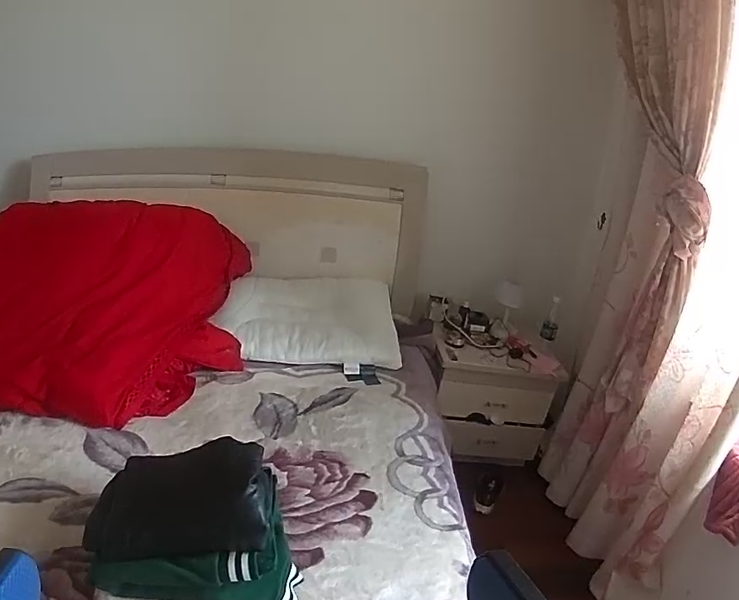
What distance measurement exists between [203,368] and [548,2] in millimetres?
2279

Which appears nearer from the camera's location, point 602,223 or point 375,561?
point 375,561

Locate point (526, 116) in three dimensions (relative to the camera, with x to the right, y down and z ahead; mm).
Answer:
(777, -895, 2385)

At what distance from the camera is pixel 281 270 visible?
238.4 cm

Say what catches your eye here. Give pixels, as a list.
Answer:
- nightstand [494, 389]

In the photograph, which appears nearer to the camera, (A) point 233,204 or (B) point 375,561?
(B) point 375,561

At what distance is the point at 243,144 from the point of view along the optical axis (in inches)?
89.31

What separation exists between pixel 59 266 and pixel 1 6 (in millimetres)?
1590

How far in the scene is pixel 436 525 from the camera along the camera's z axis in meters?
1.243

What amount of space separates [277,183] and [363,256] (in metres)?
0.501

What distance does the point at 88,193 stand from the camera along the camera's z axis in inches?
84.85

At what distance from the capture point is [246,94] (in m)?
2.200

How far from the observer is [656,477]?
6.390ft

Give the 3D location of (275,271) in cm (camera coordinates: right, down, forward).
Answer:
(-42.0, -13.4, 238.0)

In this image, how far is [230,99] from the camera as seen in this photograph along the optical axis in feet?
7.215

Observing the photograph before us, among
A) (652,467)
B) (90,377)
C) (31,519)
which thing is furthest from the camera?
(652,467)

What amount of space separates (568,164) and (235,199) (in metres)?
1.620

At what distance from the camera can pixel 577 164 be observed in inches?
98.24
